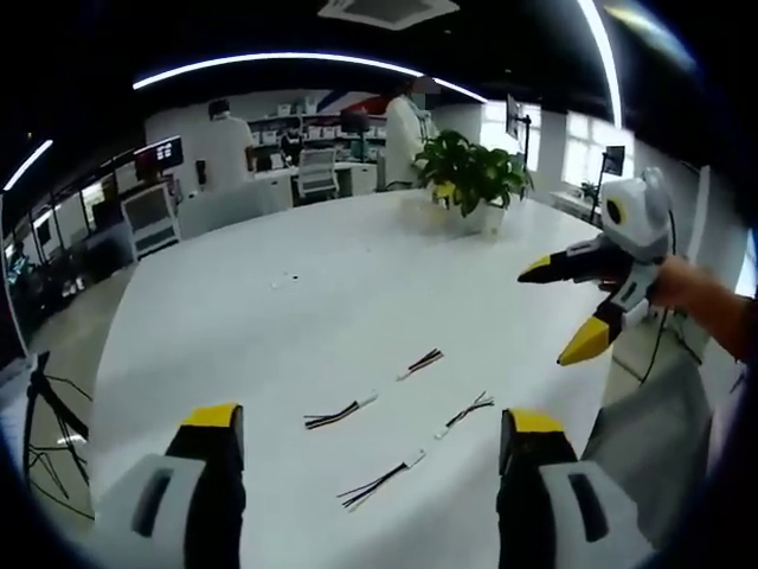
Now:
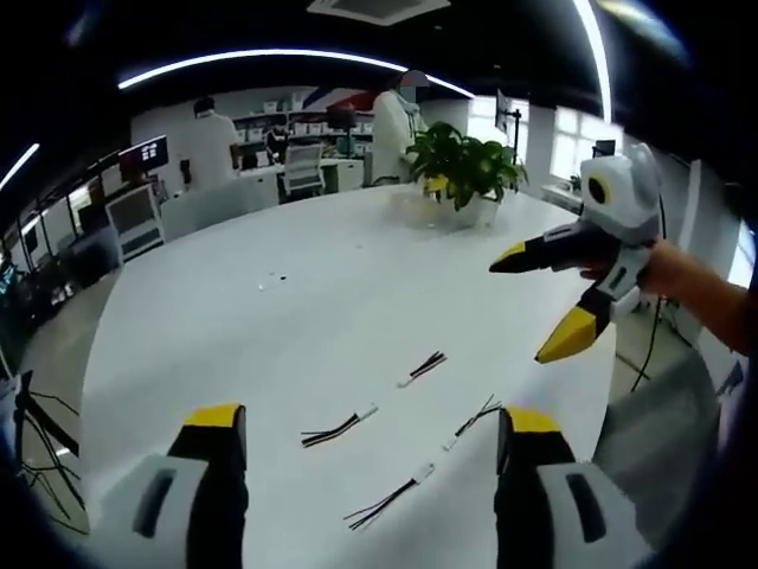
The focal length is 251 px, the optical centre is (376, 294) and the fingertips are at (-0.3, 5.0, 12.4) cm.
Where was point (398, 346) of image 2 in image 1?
[399, 342]
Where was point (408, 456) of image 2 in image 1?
[400, 442]
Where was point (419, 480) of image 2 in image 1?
[410, 465]
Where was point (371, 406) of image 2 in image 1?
[371, 393]
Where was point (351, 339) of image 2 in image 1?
[355, 335]
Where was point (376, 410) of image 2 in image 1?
[375, 398]
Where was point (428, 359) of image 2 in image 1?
[425, 355]
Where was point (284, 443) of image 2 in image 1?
[288, 426]
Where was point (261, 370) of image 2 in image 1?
[268, 362]
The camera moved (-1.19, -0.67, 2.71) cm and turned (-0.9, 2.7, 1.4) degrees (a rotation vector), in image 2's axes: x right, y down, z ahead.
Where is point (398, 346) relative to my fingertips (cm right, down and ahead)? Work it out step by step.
Same point in image 1: (399, 342)
Lens distortion: small
Corrected for the turn = (399, 342) rotated by (0.9, -2.7, -1.4) degrees = (388, 337)
Disparity in x = 388 - 398 = -10 px
Pixels from centre = 388 - 376 = 12 px
Depth = (focal length * move right - pixels from centre * move ahead) / disparity = (251 * (-1.19) - 12 * 2.71) / (-10) = (-298.69 - 32.52) / (-10) = -331.21 / (-10) = 33.1 cm
Right of the camera = (x - centre x) * depth / focal length = (398 - 376) * 33.1 / 251 = 2.9 cm
Down from the camera = (y - centre y) * depth / focal length = (346 - 294) * 33.1 / 251 = 6.9 cm
From the fingertips = (right, down, depth) - fingertips = (2.9, 6.9, 33.1) - (-0.3, 5.0, 12.4) = (3.2, 1.9, 20.7) cm
Between the fingers? no
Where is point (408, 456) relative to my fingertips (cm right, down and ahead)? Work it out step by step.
Same point in image 1: (400, 442)
Lens distortion: too large to triangulate
Depth by eye ~ 20.7 cm
Right of the camera ~ 3.1 cm
Down from the camera ~ 15.8 cm
From the fingertips = (right, down, depth) - fingertips = (3.1, 15.8, 20.7) - (-0.3, 5.0, 12.4) = (3.4, 10.8, 8.3) cm
Between the fingers? no
